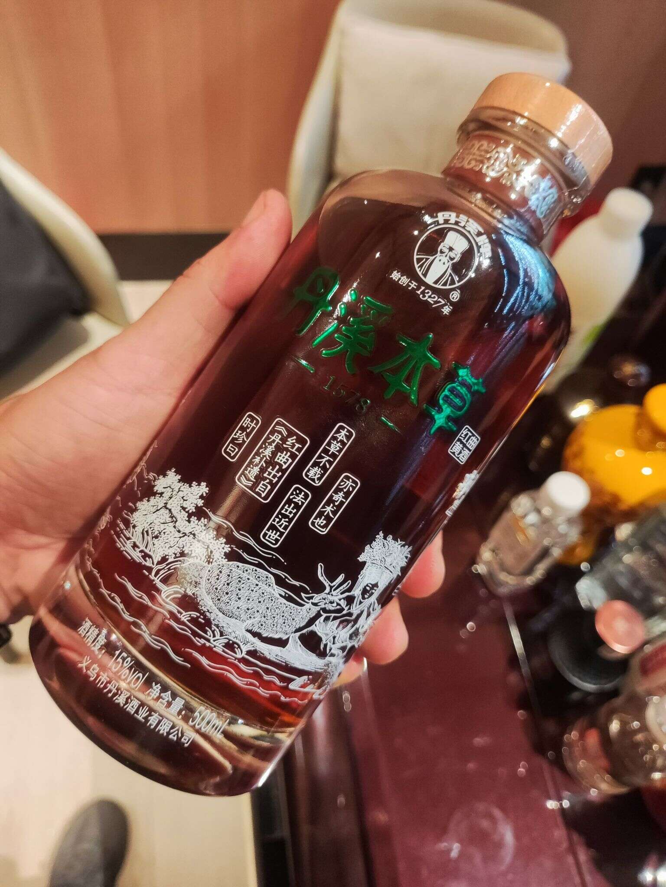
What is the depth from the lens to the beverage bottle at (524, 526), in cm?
49.9
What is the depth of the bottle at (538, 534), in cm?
49.9
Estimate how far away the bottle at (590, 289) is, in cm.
60.3
